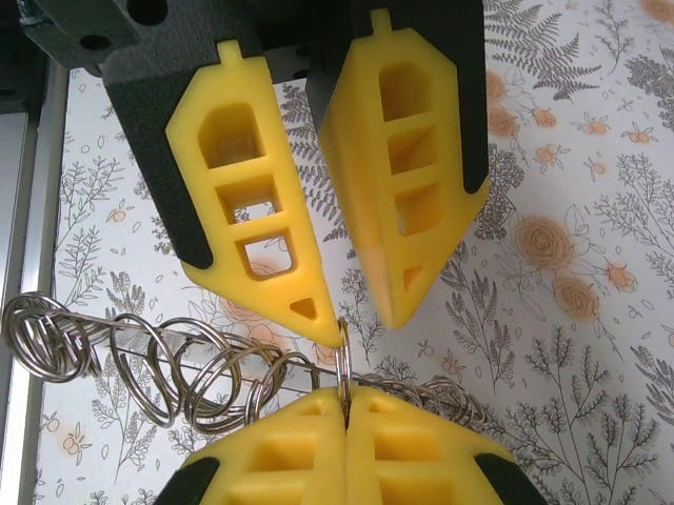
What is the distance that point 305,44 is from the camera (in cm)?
10.7

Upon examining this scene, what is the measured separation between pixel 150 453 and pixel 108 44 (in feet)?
0.639

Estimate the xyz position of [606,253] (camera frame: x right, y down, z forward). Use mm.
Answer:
(182, 1, 279)

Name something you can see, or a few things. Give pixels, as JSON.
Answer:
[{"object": "keyring", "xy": [344, 352]}]

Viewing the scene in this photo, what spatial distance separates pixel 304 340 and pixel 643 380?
20.3cm

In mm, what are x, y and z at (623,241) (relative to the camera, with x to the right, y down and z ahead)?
(198, -8, 284)

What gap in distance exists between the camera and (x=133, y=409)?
0.213 metres

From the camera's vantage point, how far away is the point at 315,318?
8.9 centimetres

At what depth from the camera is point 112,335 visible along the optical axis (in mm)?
208

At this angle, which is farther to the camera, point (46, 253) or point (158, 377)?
point (46, 253)

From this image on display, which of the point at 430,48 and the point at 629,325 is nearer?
the point at 430,48

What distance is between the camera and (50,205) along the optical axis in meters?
0.261

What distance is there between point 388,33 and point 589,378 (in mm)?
244

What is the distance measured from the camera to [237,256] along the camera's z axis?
8.0 centimetres

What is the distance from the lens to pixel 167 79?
0.226ft

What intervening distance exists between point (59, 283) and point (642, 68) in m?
0.493

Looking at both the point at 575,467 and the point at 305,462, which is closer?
the point at 305,462

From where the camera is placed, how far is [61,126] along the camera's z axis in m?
0.291
